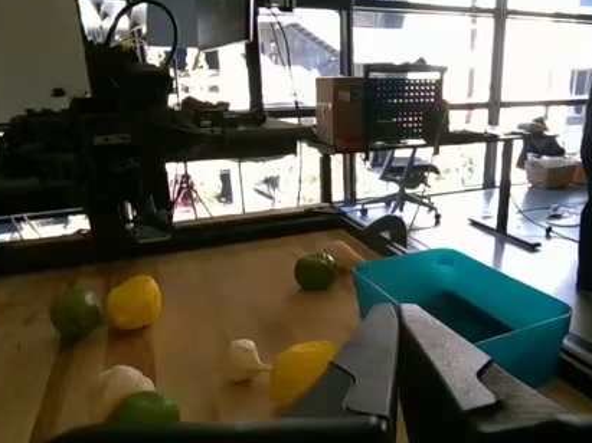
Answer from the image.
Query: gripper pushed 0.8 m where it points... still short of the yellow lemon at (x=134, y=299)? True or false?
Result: false
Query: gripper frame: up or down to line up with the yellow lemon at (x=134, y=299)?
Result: down
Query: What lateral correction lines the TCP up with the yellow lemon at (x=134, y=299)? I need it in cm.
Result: 24.2 left
